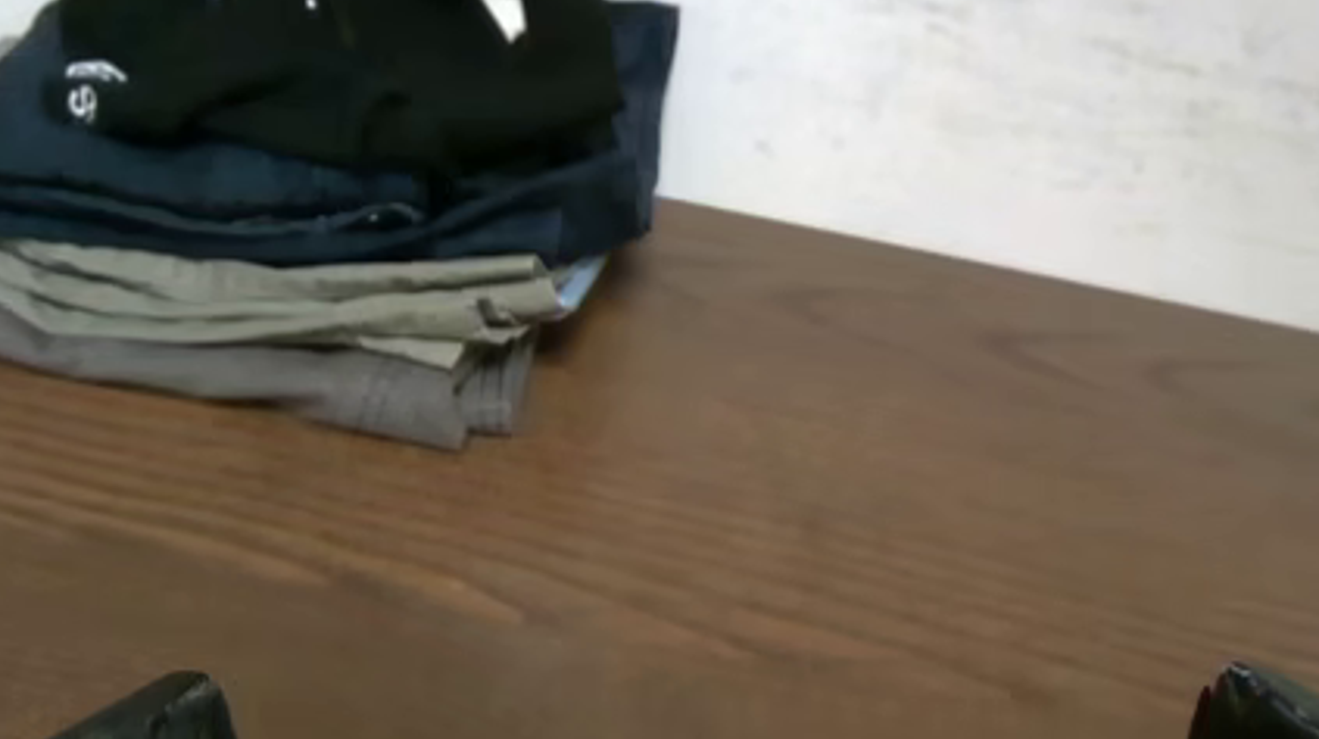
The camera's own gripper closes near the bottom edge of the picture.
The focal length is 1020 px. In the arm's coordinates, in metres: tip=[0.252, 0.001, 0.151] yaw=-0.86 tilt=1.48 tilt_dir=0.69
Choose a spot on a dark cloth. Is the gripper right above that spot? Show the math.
Dark cloth: pixel (279, 14)
Spot straight below the gripper: below the picture
Error right in the picture ≈ -0.167 m
Error up in the picture ≈ 0.351 m
Picture right, in the arm's axes = (cos(yaw), sin(yaw)) = (cos(-0.86), sin(-0.86)) = (0.652, -0.758)
Picture up, in the arm's axes = (-sin(yaw), cos(yaw)) = (0.758, 0.652)
Move = error right * picture right + error up * picture up = -0.167 * (0.652, -0.758) + 0.351 * (0.758, 0.652) = (0.157, 0.355) m
Goal = tip + move = (0.252, 0.001) + (0.157, 0.355) = (0.409, 0.356) m
Length of the move = sqrt(0.157^2 + 0.355^2) = 0.388 m
Lined up (within 0.02 m)? 0.388 >= 0.02, so no
